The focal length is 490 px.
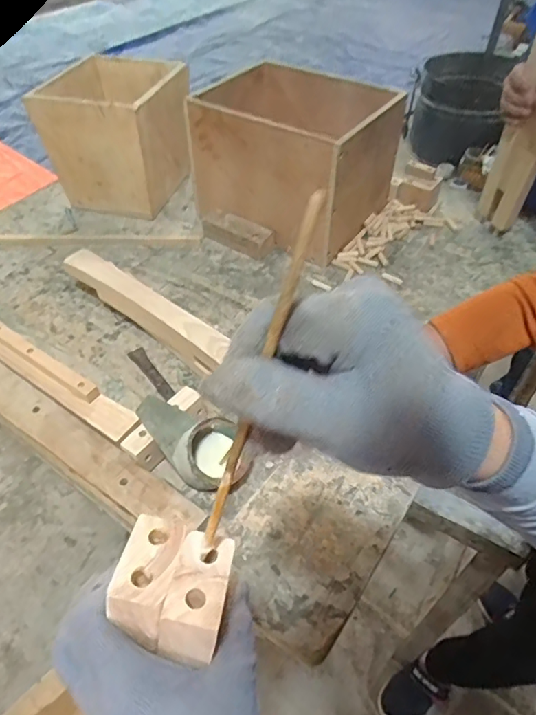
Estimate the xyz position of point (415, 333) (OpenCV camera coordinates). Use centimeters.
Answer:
(5.5, -0.9, 18.3)

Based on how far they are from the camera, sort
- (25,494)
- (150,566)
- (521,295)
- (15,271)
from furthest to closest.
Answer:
(25,494) → (15,271) → (521,295) → (150,566)

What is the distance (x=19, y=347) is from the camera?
28.72 inches

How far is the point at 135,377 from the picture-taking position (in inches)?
29.47

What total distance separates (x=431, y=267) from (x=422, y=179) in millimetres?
219

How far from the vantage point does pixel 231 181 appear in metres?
0.951

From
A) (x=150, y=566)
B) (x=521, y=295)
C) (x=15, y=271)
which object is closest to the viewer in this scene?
(x=150, y=566)

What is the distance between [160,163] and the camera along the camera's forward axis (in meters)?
1.019

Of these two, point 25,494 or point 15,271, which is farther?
point 25,494

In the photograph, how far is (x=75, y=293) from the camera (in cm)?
89.1

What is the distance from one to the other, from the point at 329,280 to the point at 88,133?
0.527 m

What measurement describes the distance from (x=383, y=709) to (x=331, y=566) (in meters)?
0.795

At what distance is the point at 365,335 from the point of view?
175 mm

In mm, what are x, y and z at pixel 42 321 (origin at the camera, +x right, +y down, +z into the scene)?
(-387, -62, 838)

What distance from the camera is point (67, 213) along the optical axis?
1.078m

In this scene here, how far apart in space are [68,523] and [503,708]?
1183 mm

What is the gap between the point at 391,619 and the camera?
4.032 feet

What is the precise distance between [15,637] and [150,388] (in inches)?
35.68

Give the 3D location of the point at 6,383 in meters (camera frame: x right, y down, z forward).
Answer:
(-0.374, 0.038, 0.699)

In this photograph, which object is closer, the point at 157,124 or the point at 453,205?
the point at 157,124

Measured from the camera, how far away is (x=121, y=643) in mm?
241

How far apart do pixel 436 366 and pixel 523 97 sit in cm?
78.8

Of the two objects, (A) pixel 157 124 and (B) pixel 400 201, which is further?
(B) pixel 400 201
